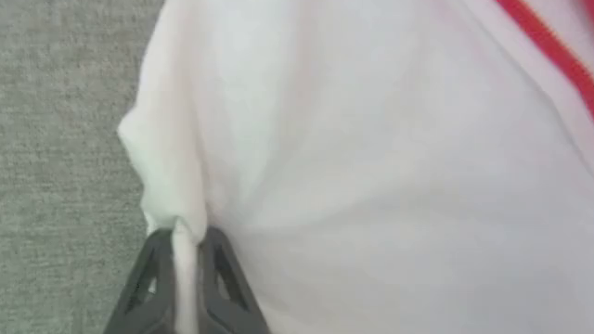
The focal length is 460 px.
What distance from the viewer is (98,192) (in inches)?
3.35

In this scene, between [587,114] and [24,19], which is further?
[587,114]

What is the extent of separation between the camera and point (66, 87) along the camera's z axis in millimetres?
86

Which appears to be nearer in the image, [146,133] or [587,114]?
[146,133]

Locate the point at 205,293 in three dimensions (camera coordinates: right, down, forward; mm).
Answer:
(-15, 21, 76)

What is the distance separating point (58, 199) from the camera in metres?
0.083

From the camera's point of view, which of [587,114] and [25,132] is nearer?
[25,132]

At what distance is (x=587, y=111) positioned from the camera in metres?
0.107

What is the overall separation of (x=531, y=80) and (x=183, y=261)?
0.081 metres

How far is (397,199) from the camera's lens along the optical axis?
0.319ft

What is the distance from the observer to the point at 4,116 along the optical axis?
0.273 feet

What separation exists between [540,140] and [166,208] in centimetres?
7.8

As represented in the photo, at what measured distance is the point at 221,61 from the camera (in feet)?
0.302

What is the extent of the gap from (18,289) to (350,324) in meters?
0.065

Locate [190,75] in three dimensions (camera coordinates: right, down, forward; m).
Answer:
(-0.021, -0.018, 0.090)

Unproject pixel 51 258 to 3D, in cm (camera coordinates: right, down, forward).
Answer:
(-4.7, 1.8, 8.2)

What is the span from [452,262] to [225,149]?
1.97 inches

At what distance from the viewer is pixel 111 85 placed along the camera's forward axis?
8.8cm

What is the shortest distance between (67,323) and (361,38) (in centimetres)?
8.2

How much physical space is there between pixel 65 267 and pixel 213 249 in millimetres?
29

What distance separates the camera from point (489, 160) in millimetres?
102
